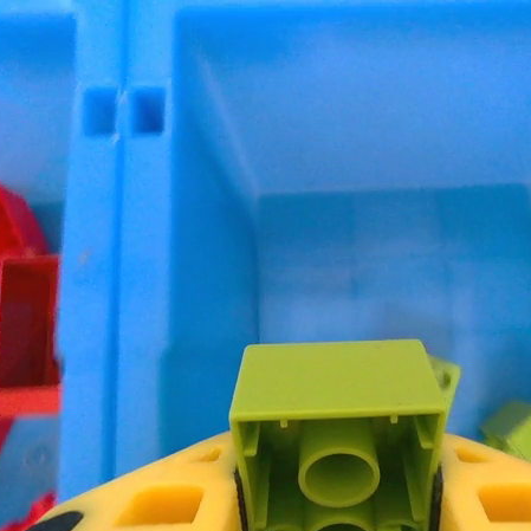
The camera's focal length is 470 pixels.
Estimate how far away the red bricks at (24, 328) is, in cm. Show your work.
True size ≈ 5.8 cm
Endpoints: (24, 257), (24, 415)
Size in pixels = 415 - 257 = 158 px
Distance = focal length · true size / size in pixels = 470 · 5.8 / 158 = 17.3 cm
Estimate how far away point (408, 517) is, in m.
0.078
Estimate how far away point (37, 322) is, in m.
0.181
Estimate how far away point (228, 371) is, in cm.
14.2
